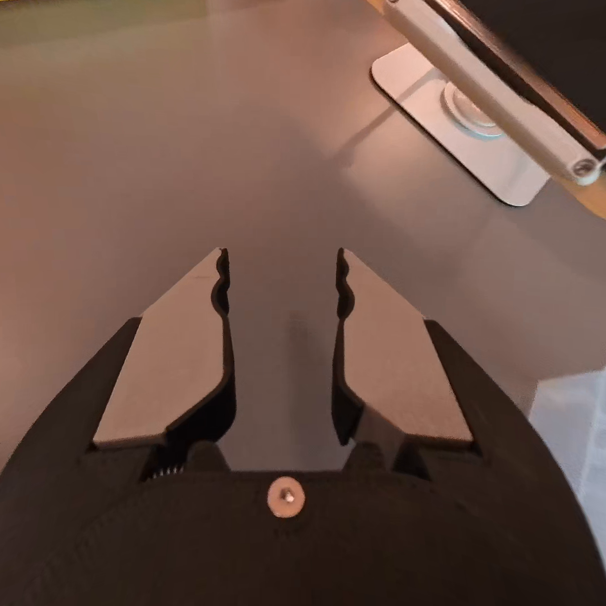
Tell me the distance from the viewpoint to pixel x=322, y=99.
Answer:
Roughly 30 centimeters
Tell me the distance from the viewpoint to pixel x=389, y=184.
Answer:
Roughly 30 centimeters
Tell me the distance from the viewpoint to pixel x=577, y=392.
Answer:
Roughly 24 centimeters
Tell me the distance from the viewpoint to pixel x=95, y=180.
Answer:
Roughly 21 centimeters
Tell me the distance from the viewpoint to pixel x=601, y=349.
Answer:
Roughly 31 centimeters
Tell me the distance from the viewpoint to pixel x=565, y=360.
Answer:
Roughly 29 centimeters
